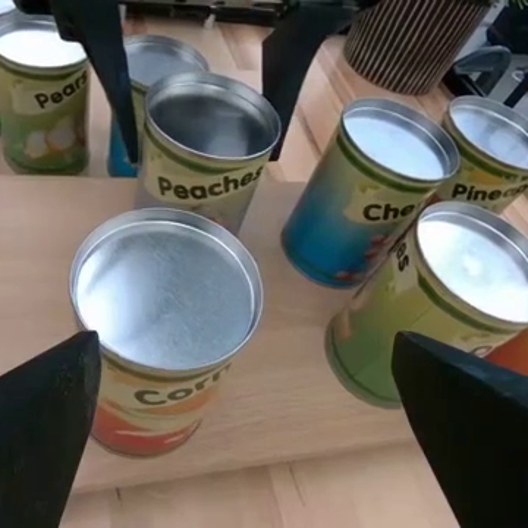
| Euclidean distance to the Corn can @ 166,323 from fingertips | 5.8 centimetres. |
